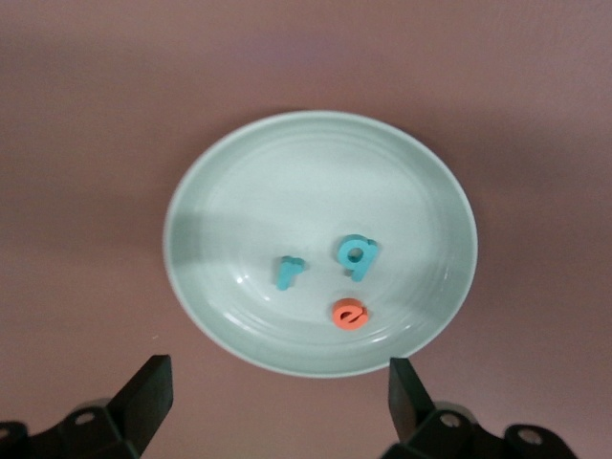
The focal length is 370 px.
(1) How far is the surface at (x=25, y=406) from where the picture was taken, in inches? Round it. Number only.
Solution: 15
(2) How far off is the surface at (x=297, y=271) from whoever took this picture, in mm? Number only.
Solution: 261
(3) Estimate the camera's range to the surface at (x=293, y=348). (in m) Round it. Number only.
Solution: 0.29
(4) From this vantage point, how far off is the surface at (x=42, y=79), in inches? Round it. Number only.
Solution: 9
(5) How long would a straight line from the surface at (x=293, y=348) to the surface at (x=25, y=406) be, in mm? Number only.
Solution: 297
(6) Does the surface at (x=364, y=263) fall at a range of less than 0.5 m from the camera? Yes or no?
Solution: Yes
